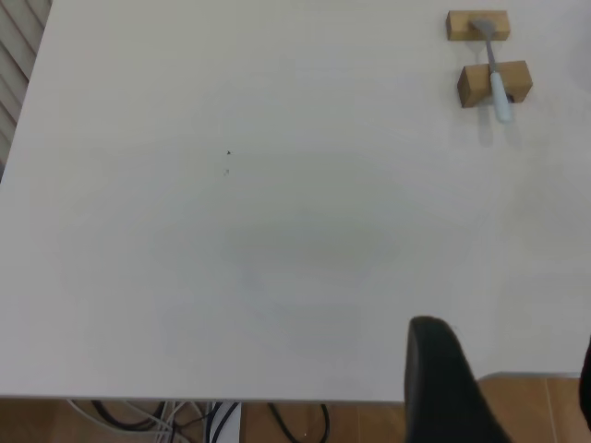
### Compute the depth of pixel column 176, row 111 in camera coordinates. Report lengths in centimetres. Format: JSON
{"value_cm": 57.9}

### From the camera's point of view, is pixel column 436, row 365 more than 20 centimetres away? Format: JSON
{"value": false}

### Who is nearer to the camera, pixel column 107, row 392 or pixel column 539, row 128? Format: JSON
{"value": "pixel column 107, row 392"}

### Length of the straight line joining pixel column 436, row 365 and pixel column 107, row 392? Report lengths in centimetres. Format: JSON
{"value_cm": 42.0}

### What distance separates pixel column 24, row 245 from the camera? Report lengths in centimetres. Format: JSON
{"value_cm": 52.0}

